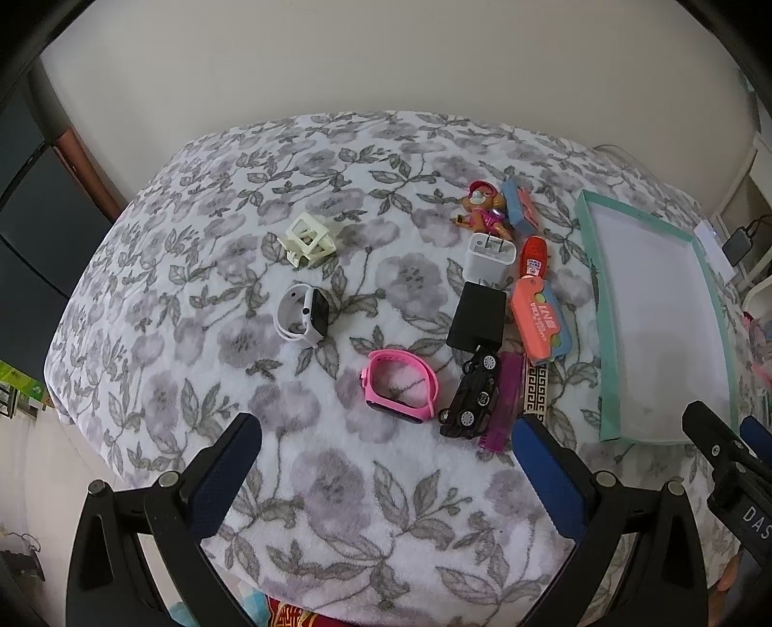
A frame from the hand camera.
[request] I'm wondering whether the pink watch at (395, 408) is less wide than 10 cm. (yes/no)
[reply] yes
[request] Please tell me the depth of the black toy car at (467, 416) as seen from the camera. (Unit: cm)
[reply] 18.8 cm
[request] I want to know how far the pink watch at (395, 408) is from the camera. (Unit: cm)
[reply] 20.8 cm
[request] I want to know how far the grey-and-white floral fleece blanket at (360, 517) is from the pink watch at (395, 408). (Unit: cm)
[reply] 9.0 cm
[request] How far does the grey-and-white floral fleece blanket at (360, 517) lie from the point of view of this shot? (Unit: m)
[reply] 0.191 m
